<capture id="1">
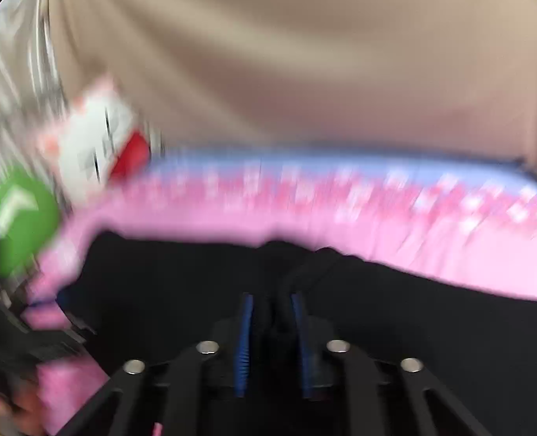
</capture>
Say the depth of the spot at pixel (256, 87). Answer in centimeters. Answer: Around 39.7 centimeters.
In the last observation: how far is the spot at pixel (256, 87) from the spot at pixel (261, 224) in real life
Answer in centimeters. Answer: Around 25.1 centimeters.
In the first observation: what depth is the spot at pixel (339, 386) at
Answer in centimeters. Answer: Around 5.9 centimeters.
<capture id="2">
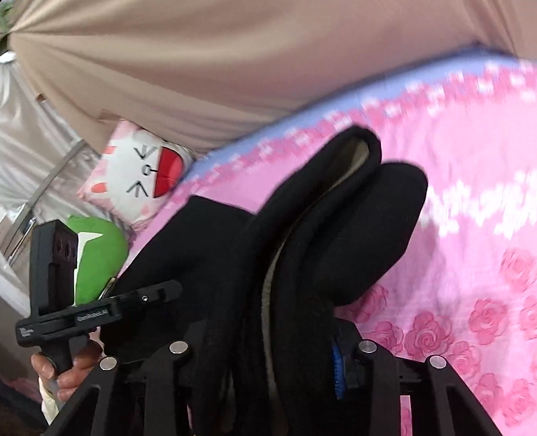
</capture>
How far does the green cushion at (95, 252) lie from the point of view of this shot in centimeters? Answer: Around 66.7 centimeters.
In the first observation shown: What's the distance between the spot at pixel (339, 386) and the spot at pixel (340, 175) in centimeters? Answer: Around 41.3 centimeters.
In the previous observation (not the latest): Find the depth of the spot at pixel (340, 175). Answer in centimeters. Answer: Around 43.5 centimeters.
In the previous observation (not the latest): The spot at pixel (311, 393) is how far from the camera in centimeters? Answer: Around 6.0 centimeters.
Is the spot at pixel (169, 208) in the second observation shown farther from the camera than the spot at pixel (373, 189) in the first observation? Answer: Yes.
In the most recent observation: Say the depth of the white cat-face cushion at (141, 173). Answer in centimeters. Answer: Around 76.6 centimeters.
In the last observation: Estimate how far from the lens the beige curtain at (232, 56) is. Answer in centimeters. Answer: Around 42.2 centimeters.
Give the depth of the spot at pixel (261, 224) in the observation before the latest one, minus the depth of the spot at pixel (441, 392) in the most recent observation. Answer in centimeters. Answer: 31.6 centimeters.
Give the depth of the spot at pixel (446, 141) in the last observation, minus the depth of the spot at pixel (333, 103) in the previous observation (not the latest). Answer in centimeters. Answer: -12.4 centimeters.
